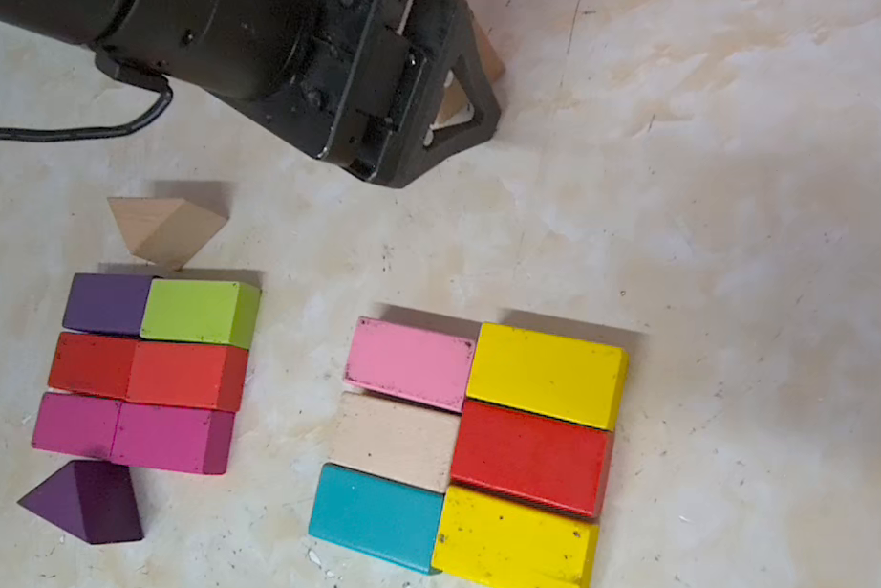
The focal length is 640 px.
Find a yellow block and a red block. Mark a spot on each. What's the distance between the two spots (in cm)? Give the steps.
Yellow block: at (546, 375), depth ≈ 25.9 cm
Red block: at (539, 459), depth ≈ 25.2 cm
Difference across the image ≈ 3.0 cm
Depth difference = 25.9 − 25.2 = 0.7 cm
Straight-line distance = √(difference across the image² + depth difference²) = √(3.0² + 0.7²) = 3.1 cm
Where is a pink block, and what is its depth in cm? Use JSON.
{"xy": [412, 363], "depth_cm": 27.9}
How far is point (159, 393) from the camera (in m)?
0.322
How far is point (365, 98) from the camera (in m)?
0.222
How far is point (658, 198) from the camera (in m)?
0.273
